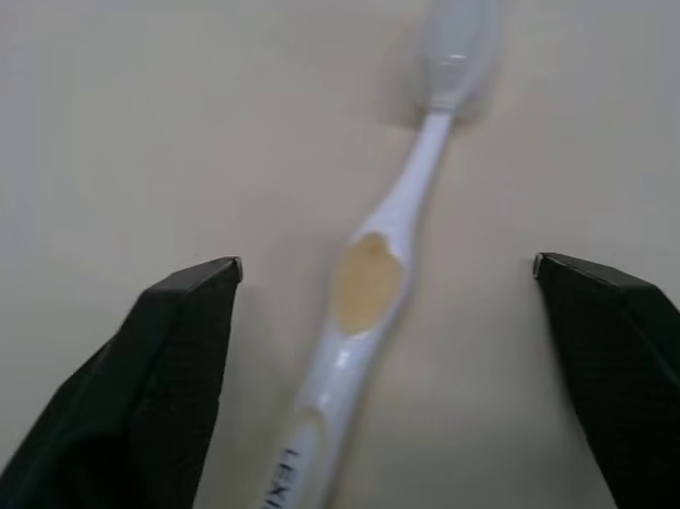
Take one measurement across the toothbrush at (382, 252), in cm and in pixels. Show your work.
True span ≈ 1.4 cm
Edges: (348, 240), (413, 264)
Span in the image = √((413 - 348)² + (264 - 240)²) = 69 px
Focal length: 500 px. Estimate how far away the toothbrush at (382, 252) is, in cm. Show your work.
Depth = focal length · true span / span in the image = 500 · 1.4 / 69 = 10.1 cm
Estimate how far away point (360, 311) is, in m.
0.093
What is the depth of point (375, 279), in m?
0.096
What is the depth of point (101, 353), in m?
0.064
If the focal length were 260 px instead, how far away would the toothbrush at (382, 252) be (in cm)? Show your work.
Depth = focal length · true span / span in the image = 260 · 1.4 / 69 = 5.3 cm
